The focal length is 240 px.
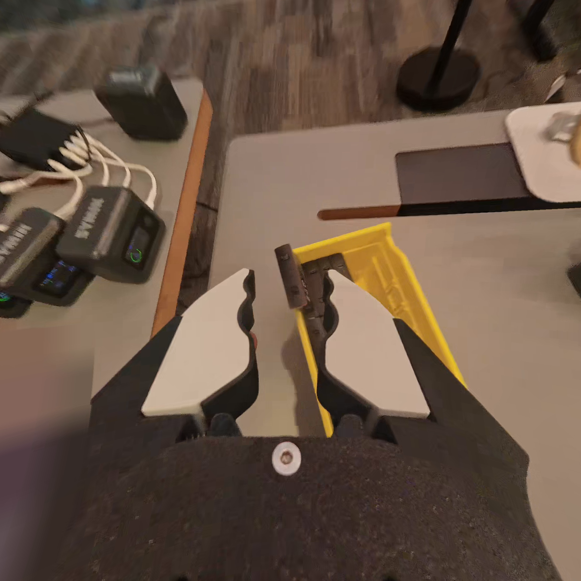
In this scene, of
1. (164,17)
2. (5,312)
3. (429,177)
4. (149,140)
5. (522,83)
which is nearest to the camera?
(5,312)

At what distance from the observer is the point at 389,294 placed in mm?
251

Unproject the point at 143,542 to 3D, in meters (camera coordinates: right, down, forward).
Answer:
(-0.023, 0.040, 0.039)

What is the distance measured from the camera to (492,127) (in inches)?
14.33

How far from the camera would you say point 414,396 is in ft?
0.22

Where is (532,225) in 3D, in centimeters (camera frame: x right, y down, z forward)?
(30.7, -8.2, 30.9)

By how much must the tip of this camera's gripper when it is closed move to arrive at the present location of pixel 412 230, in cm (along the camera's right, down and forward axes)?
(16.5, -7.2, 18.5)

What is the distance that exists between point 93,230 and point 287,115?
1.50 meters

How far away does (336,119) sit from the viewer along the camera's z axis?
130.4cm

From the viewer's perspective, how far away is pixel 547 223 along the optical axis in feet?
1.01

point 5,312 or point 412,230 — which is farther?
point 412,230

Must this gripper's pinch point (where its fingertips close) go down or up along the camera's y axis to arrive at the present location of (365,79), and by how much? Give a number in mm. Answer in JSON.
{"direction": "up", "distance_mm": 1182}

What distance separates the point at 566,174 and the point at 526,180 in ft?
0.16

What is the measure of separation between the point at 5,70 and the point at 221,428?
3.37 metres

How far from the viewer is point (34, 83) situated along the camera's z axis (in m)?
1.79

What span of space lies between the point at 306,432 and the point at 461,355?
19.4 cm

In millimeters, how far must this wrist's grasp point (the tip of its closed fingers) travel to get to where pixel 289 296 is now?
53

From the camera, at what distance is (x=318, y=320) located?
222 mm

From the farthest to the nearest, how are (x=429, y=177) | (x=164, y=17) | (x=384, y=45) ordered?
(x=164, y=17) > (x=384, y=45) > (x=429, y=177)

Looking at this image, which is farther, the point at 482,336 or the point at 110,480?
the point at 482,336

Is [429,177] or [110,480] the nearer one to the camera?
[110,480]

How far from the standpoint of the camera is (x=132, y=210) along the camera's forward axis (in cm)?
21.8

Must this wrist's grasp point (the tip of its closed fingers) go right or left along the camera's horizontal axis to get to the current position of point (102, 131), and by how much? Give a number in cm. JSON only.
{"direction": "left", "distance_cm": 25.6}

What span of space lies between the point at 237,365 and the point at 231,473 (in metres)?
0.03

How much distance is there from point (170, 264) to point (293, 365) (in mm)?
179

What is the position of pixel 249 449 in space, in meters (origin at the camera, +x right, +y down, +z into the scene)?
(-0.008, 0.033, 0.050)

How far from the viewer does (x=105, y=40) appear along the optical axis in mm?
1877
